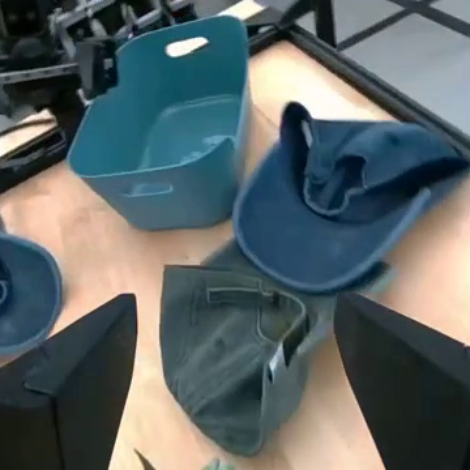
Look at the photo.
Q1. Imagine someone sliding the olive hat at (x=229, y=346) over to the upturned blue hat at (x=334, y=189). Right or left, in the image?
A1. Right

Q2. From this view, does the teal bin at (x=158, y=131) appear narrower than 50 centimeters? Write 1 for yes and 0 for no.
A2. 1

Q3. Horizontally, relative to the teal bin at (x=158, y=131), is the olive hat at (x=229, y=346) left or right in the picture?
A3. Right

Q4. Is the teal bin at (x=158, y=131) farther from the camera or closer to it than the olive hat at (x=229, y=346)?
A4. Farther

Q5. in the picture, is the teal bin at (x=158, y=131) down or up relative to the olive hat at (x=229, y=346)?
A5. Up

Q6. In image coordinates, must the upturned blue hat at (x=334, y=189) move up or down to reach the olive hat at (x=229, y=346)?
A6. Down

